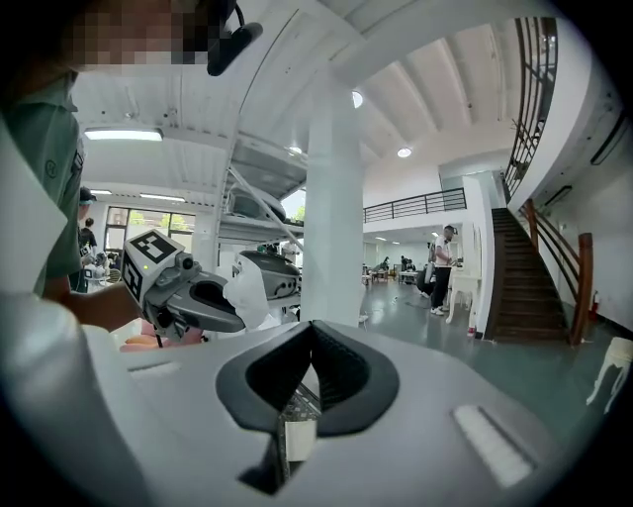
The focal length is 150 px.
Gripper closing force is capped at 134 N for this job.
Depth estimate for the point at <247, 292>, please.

0.16 meters.

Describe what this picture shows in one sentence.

A fisheye view past a gripper's dark jaws shows a person in a green shirt beside a second gripper with a black-and-white marker, in a bright white hall with a pillar and a staircase.

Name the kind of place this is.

A large, bright indoor hall with an upper level

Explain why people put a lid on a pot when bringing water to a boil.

A lid keeps the heat in, so the water boils sooner.

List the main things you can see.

Grippers, people, a pillar, a staircase, railings, ceiling lights, a white stool

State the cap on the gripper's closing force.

The closing force is capped at 134 N.

